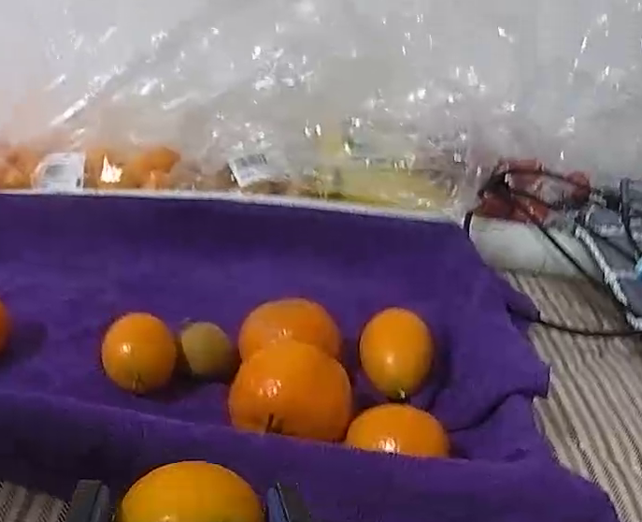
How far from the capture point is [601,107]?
447mm

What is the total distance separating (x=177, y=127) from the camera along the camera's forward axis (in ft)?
1.491

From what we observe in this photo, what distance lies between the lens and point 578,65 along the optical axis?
1.445 ft

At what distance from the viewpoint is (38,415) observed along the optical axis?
6.61 inches

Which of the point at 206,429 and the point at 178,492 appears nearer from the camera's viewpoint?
the point at 178,492

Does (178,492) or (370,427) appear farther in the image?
(370,427)

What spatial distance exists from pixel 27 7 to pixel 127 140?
0.180 metres

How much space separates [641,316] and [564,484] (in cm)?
18.5

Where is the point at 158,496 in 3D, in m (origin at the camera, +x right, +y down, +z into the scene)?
(-0.030, 0.045, 0.100)

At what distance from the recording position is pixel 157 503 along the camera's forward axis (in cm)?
9.9

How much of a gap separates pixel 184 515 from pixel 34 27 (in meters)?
0.510

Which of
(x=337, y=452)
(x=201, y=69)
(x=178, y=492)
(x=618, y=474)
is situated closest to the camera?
(x=178, y=492)

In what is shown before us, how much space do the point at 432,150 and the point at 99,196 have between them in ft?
0.718

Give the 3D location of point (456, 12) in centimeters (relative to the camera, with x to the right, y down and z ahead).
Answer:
(13.1, -22.4, 48.0)

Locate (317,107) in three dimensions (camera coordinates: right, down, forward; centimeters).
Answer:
(0.1, -11.8, 43.6)

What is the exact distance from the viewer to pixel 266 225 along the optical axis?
349 millimetres

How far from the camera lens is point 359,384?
247 millimetres

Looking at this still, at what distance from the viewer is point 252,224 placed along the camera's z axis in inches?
13.76

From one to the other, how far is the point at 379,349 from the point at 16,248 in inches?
9.85

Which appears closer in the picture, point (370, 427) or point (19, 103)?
point (370, 427)

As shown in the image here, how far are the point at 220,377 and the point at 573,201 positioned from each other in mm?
294

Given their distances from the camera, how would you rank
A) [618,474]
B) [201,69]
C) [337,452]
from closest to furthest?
1. [337,452]
2. [618,474]
3. [201,69]

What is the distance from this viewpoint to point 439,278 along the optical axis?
0.319m
